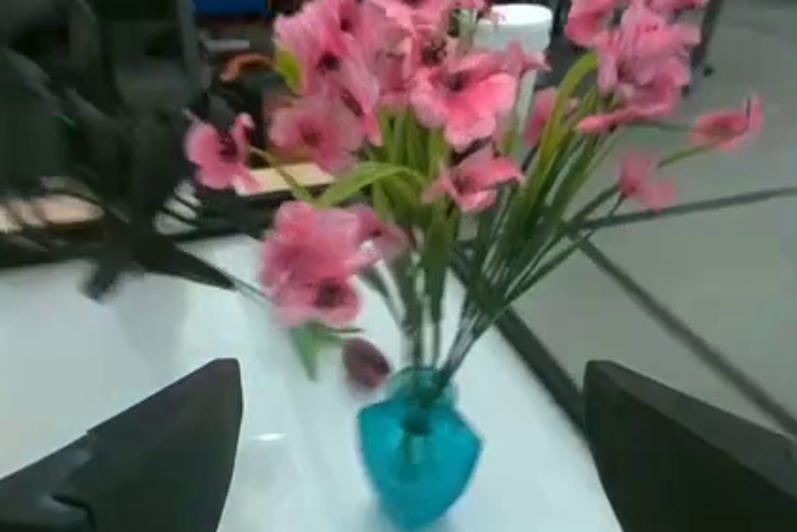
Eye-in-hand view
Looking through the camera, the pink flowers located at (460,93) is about 22.2cm away.
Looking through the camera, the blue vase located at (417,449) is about 40.7cm away.
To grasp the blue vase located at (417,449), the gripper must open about 8.1cm.
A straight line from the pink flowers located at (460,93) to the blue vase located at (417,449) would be 26.0cm long.
